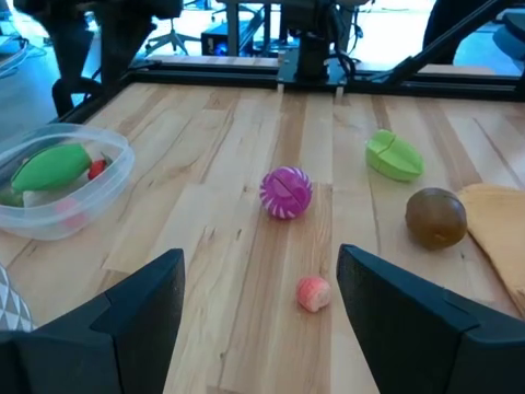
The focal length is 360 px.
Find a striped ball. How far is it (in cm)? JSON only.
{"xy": [284, 187], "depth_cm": 36.2}
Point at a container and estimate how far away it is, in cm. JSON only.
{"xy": [51, 220], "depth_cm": 33.6}
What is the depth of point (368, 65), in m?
0.703
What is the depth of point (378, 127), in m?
0.539
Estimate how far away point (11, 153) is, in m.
0.438
